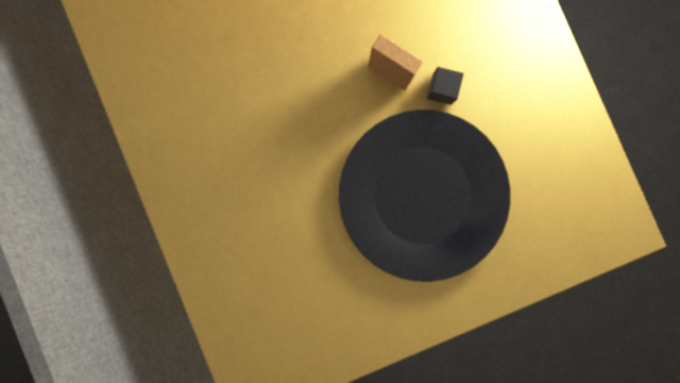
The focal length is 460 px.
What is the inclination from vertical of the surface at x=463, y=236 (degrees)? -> 71°
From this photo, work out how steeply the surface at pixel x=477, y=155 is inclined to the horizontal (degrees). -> 16°
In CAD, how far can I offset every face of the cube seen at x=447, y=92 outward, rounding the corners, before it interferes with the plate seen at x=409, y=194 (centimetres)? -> 1.6 cm
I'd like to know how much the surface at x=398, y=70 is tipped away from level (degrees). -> 89°
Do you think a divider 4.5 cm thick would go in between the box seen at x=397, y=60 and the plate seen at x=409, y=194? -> nope
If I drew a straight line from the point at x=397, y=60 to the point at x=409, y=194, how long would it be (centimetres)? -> 18.0 cm
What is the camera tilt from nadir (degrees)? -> 2°
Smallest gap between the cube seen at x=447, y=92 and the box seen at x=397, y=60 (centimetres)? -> 2.4 cm
